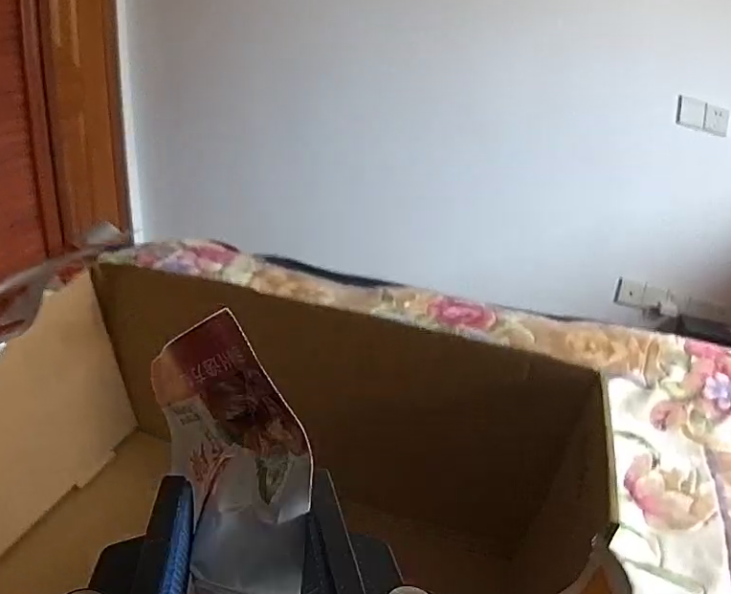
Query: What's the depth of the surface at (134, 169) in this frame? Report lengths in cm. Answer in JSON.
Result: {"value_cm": 210}
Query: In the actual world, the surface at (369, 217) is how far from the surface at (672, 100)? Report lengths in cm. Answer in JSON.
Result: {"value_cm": 105}
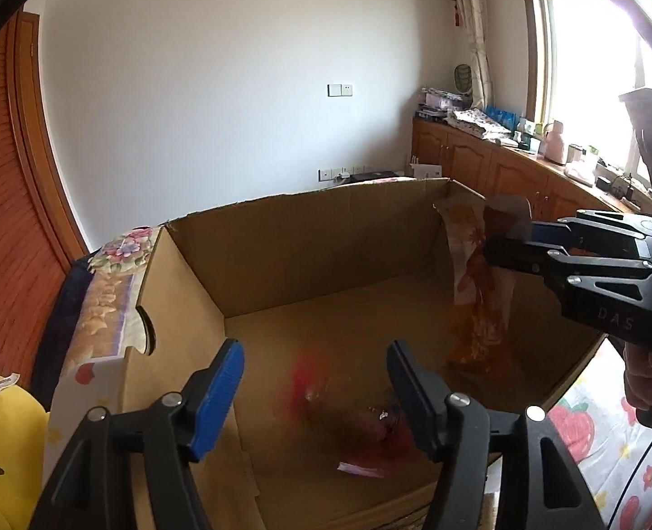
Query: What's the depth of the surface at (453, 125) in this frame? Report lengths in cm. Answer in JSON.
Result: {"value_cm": 146}
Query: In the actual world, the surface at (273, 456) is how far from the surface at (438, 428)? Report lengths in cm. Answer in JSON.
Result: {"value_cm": 16}
